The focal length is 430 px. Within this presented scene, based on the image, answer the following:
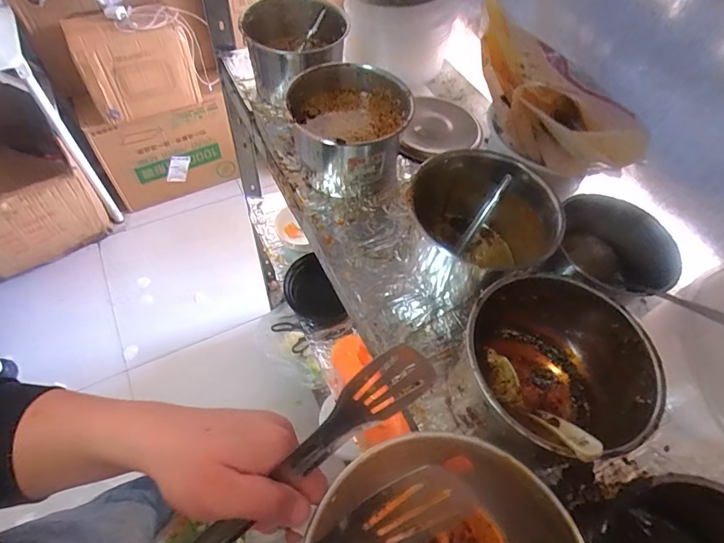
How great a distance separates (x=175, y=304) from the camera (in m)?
1.531

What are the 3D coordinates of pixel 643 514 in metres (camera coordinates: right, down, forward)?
(0.230, 0.199, 0.360)

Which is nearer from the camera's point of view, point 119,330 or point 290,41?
point 290,41

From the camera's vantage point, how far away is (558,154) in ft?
1.483

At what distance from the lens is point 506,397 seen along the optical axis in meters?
0.411

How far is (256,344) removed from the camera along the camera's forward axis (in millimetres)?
1206

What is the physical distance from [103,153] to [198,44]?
0.509m

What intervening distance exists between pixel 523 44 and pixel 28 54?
1495mm

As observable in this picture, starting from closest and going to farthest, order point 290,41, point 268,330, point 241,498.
1. point 241,498
2. point 290,41
3. point 268,330

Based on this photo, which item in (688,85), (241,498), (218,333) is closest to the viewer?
(241,498)

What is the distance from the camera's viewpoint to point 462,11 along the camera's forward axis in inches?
27.71

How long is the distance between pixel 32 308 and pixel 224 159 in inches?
34.32

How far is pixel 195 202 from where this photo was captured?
1.796 metres

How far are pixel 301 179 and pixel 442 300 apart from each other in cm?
24.2

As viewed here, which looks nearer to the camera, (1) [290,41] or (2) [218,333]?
(1) [290,41]

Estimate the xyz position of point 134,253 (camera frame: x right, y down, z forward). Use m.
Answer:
(-0.868, -0.070, 1.628)

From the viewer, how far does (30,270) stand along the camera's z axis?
4.973 ft

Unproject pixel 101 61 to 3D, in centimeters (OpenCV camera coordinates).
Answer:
(-72.1, -58.0, 116.8)

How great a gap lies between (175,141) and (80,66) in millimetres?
398

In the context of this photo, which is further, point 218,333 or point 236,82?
point 218,333

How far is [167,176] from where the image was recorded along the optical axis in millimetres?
1707

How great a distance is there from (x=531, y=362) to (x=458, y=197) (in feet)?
0.677

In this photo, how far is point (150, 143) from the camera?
5.002 feet
